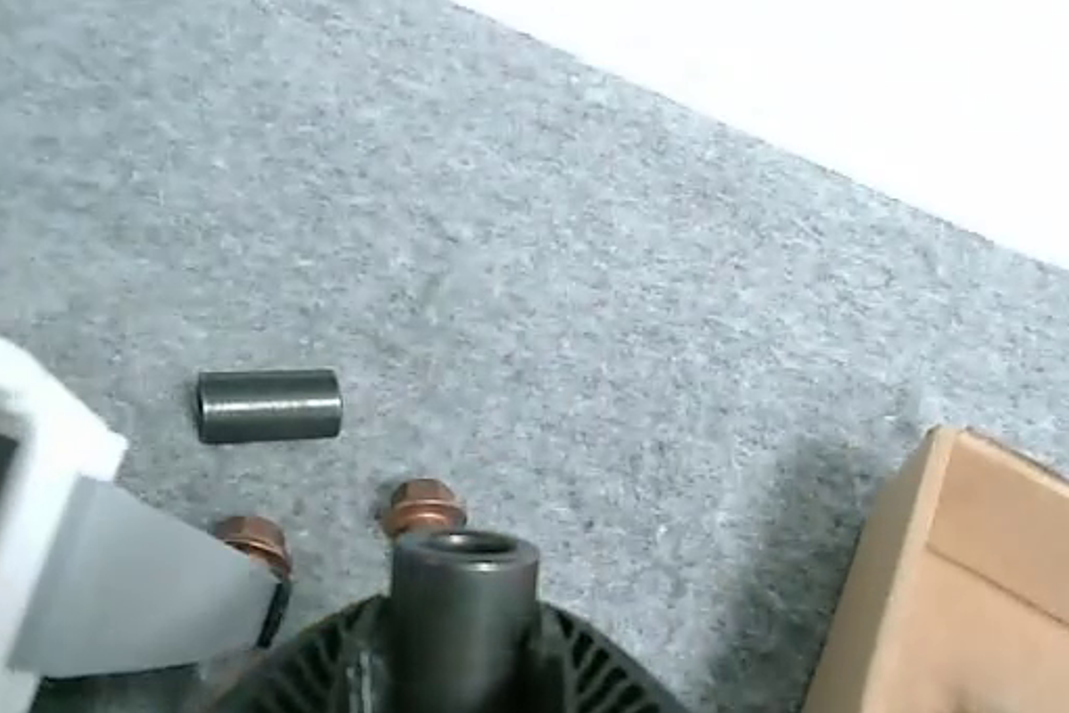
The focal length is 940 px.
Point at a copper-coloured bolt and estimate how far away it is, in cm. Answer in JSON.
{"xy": [425, 502], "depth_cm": 22.5}
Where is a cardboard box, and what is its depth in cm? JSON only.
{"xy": [996, 601], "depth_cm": 27.1}
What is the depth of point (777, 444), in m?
0.294
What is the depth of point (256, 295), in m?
0.275
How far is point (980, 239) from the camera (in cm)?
42.0
